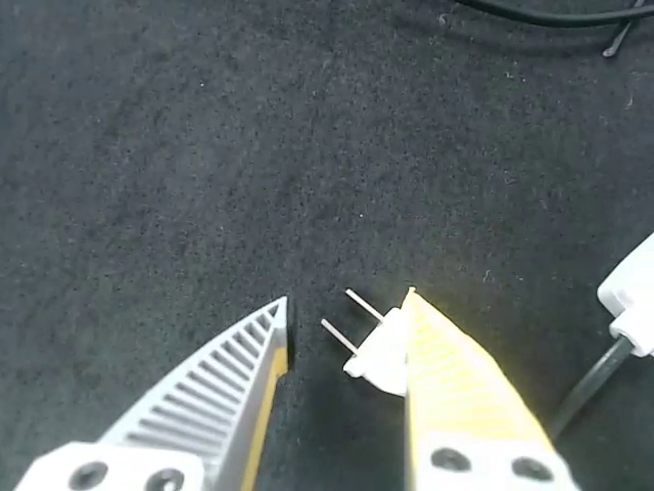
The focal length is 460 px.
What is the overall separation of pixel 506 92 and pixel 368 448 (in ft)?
0.421

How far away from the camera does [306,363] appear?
0.470 ft

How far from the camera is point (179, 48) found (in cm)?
17.1

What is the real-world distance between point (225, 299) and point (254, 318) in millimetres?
36

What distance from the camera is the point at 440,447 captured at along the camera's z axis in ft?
0.245

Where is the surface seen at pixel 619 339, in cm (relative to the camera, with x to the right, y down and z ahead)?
(9.0, 2.9, 13.8)

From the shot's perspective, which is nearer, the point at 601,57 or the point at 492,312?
the point at 492,312

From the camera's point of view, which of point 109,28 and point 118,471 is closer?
point 118,471

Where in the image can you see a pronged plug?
[376, 351]

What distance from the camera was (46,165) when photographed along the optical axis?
16.0 cm

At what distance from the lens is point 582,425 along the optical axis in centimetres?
13.9

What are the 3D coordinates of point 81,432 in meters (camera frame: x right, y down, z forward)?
(-0.070, 0.057, 0.139)

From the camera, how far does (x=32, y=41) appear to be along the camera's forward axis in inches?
6.75

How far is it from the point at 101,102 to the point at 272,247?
0.265 feet

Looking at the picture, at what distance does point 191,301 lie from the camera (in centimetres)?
14.8

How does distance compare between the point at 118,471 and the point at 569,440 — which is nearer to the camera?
the point at 118,471

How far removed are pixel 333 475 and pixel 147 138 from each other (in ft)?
0.407

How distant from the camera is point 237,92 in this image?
16.6 cm
